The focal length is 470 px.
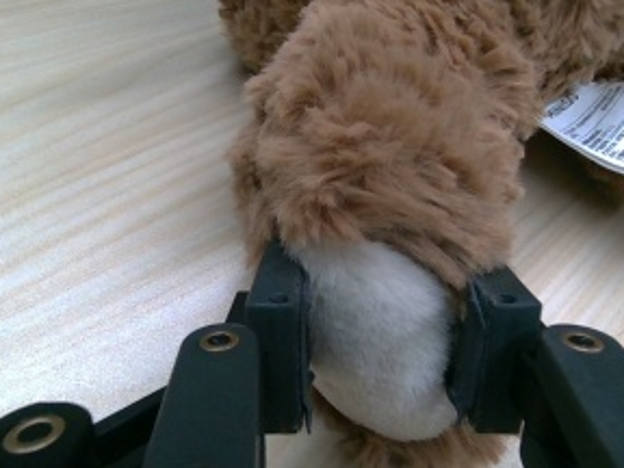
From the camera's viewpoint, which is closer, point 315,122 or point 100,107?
point 315,122

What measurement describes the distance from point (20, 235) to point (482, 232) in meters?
0.118

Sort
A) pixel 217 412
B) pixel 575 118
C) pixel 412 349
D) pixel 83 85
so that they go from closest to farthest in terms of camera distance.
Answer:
pixel 217 412, pixel 412 349, pixel 575 118, pixel 83 85

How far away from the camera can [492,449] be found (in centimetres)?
9.1

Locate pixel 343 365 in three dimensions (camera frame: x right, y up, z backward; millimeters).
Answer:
(5, -23, -80)

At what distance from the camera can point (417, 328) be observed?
0.077 m

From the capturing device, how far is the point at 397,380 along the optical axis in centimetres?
7.8

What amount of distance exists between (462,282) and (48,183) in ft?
0.400

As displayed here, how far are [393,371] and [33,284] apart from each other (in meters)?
0.094

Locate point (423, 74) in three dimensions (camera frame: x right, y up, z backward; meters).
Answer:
(0.020, 0.028, -0.083)

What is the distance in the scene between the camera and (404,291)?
0.077 metres

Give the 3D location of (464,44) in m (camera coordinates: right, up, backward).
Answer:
(0.030, 0.037, -0.092)

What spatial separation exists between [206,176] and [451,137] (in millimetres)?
90

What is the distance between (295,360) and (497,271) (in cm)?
3.8

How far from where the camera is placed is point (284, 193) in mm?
82

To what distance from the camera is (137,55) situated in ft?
0.606

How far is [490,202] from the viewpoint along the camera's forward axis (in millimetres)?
82

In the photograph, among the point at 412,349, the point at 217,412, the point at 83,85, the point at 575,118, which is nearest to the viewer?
the point at 217,412

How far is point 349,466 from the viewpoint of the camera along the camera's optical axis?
95 millimetres

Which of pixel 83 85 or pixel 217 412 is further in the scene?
pixel 83 85

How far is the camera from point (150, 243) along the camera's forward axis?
13.3 cm

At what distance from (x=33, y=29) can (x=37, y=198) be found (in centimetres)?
8.8

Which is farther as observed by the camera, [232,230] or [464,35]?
[232,230]
